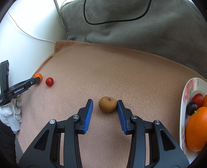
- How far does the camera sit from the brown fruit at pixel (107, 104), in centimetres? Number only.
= 10.9
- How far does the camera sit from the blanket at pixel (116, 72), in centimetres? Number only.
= 16.5
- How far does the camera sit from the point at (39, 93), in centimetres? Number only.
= 17.5
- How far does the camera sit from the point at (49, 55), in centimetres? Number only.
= 28.5
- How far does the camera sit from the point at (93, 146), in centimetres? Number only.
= 8.9
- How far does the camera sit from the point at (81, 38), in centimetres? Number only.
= 27.2
